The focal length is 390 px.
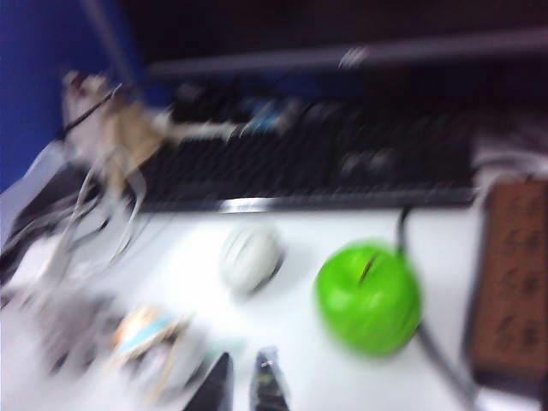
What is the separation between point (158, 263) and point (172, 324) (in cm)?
15.3

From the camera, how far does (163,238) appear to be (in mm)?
488

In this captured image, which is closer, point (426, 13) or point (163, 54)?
point (426, 13)

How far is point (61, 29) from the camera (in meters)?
0.674

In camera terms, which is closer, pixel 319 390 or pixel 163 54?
pixel 319 390

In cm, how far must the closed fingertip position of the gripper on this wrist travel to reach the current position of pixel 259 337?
26.1

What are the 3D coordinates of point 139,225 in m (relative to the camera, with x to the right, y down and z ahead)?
(-0.186, 0.029, 0.522)

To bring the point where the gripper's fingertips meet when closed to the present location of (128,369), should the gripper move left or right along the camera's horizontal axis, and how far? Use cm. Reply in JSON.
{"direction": "left", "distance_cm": 10.8}

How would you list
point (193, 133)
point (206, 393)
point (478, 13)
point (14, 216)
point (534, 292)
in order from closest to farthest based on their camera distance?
point (206, 393) → point (534, 292) → point (478, 13) → point (14, 216) → point (193, 133)

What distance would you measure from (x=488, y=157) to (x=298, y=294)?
270mm

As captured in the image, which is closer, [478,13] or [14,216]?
[478,13]

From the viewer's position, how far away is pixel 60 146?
630 millimetres

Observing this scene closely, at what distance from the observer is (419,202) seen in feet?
1.323

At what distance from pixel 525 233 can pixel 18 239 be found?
60.3 centimetres

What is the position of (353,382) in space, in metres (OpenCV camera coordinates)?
(0.056, 0.134, 0.294)

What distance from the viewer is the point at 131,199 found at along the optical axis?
53.3 cm

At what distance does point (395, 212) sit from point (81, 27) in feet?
2.130

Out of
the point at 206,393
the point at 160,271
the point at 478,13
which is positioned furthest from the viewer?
the point at 160,271

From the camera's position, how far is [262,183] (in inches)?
17.90

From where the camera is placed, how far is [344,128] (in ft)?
1.570

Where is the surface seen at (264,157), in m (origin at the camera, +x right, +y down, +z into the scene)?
(-0.019, -0.058, 0.489)

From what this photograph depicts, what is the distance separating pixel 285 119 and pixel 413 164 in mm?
236

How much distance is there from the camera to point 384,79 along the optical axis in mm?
491

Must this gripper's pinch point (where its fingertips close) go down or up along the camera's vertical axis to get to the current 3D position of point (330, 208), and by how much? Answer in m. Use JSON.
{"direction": "up", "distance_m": 0.032}

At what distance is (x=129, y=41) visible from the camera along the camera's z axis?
0.751 meters

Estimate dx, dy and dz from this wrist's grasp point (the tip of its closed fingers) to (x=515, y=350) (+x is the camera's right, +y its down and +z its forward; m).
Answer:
(0.159, 0.056, 0.153)

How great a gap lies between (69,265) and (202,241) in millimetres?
179
